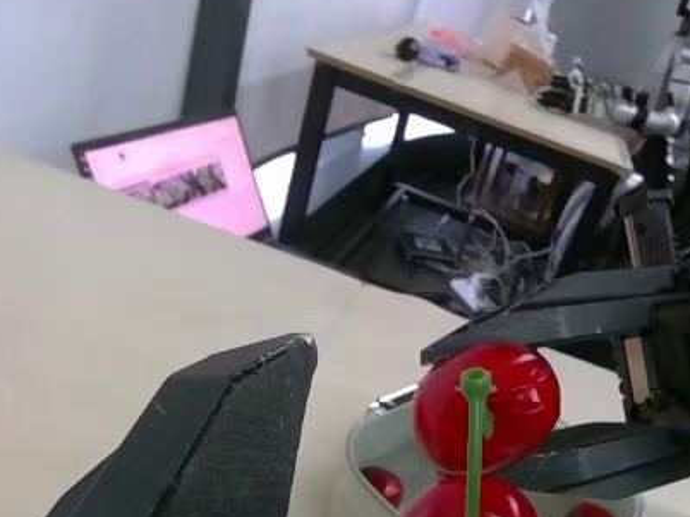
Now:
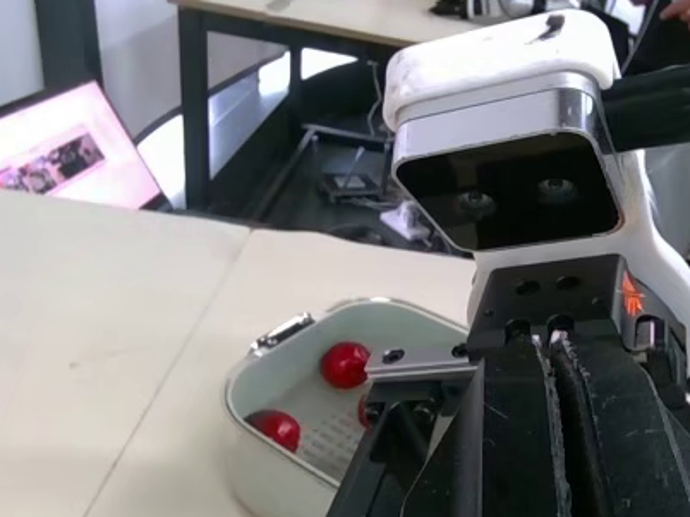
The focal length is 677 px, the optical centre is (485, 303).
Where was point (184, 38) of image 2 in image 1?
[314, 89]
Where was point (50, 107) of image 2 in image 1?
[194, 133]
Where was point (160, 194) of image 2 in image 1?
[267, 227]
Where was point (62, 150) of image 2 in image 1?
[194, 172]
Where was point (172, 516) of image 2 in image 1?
out of view
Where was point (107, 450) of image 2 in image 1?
hidden
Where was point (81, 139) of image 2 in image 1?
[212, 166]
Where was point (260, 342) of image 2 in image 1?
[380, 403]
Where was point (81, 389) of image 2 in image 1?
hidden
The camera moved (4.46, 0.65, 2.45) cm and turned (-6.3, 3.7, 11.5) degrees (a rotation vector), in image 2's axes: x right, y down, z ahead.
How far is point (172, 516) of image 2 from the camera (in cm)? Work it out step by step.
In image 1: out of view, so can't triangulate
Depth ≈ 35.2 cm
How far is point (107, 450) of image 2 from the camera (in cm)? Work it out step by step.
In image 1: hidden, so can't triangulate
Depth ≈ 38.0 cm
